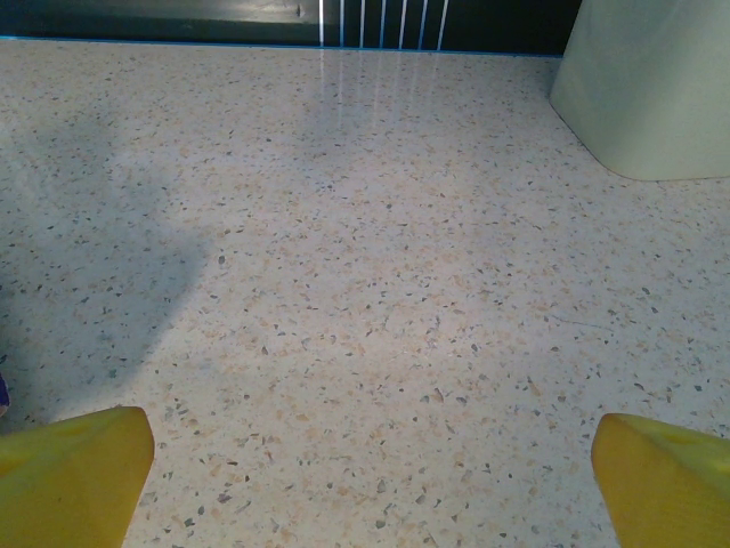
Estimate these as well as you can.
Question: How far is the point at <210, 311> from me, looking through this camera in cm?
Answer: 19.9 cm.

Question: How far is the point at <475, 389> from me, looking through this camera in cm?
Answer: 18.1 cm.

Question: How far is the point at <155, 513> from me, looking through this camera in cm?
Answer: 14.6 cm.

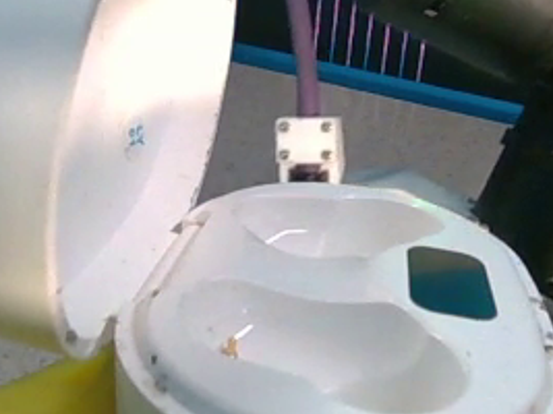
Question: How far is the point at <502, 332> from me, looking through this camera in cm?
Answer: 7.1 cm.

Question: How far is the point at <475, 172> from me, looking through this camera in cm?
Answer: 58.8 cm.

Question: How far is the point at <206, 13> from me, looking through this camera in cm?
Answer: 9.7 cm.

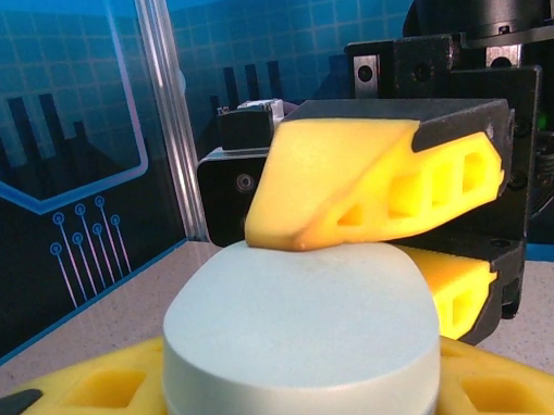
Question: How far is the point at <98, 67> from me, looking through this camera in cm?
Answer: 67.1 cm.

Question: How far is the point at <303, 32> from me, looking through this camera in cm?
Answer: 65.3 cm.

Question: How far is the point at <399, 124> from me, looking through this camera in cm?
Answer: 8.4 cm.

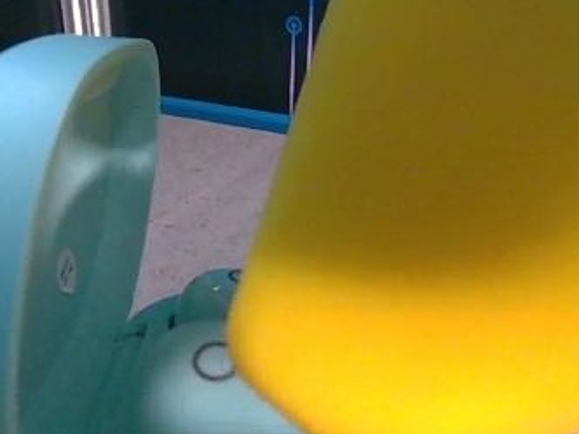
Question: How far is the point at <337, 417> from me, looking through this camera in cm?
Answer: 4.4 cm.

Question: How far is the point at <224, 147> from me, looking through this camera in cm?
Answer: 63.3 cm.

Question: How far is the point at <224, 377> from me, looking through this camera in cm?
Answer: 5.8 cm.

